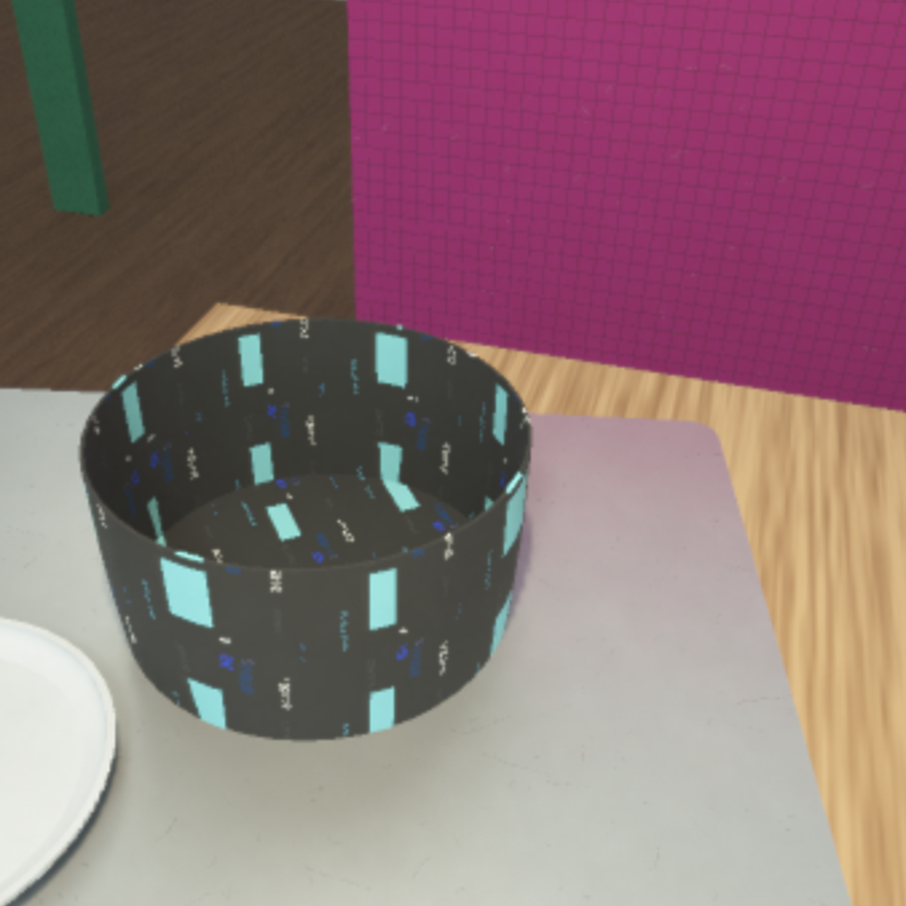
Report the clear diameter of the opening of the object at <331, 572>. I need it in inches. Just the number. 7
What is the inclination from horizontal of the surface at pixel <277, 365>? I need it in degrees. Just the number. 89
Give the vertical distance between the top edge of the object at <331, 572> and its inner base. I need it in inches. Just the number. 3
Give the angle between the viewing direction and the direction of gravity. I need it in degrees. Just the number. 55
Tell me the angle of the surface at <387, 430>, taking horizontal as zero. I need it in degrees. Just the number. 87
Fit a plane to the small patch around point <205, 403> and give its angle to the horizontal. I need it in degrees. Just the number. 89
